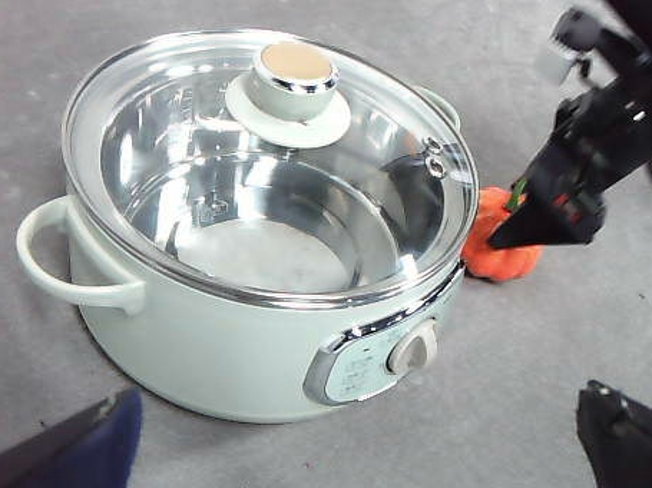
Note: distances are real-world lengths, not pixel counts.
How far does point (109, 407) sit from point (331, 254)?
1.310 feet

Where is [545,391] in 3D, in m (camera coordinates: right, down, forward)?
(0.164, 0.110, 0.474)

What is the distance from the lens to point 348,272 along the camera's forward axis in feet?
1.641

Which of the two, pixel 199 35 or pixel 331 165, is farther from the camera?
pixel 331 165

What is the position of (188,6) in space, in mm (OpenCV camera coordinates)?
(-153, -266, 755)

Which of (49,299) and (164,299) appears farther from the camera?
(49,299)

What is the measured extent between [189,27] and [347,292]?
1.626ft

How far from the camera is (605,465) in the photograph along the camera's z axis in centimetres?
11.8

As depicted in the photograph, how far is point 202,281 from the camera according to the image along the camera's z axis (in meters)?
0.313

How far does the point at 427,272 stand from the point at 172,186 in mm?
205

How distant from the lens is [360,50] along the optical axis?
76.3 cm

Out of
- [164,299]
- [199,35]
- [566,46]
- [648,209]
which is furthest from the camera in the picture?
[648,209]

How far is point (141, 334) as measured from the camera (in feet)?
1.167

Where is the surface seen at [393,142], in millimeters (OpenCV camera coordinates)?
(48, -72, 463)

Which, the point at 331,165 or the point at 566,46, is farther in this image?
the point at 331,165

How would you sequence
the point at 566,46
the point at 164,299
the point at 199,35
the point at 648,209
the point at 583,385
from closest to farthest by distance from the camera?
the point at 164,299 → the point at 566,46 → the point at 199,35 → the point at 583,385 → the point at 648,209

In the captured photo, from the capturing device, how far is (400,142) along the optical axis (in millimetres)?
459

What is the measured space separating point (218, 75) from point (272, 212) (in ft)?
0.393

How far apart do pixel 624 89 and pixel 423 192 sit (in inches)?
5.45

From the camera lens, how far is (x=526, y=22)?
0.897m

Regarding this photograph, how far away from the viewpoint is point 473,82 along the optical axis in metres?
0.763

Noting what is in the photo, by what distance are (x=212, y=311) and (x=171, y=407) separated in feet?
0.414

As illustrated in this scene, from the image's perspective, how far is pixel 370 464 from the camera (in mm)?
410
